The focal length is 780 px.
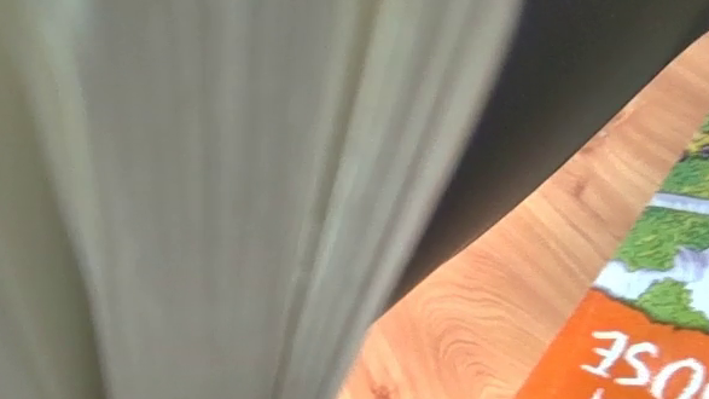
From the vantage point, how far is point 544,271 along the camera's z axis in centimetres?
37.6

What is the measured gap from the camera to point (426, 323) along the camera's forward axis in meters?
0.412

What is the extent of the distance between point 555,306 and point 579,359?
0.075m

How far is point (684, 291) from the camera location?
0.921ft

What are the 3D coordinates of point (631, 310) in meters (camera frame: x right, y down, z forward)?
(0.093, 0.039, 0.289)

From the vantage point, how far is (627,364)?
0.282 m

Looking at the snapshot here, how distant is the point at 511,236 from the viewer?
39.7 centimetres

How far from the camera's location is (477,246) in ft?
1.340

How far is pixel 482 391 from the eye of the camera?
374mm

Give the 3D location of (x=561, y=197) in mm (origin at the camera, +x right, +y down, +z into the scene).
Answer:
(92, 0, 385)

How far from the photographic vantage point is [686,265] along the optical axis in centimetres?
28.4

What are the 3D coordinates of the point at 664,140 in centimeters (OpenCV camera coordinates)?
(12.6, -2.3, 36.0)

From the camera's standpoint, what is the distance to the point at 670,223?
0.292 m
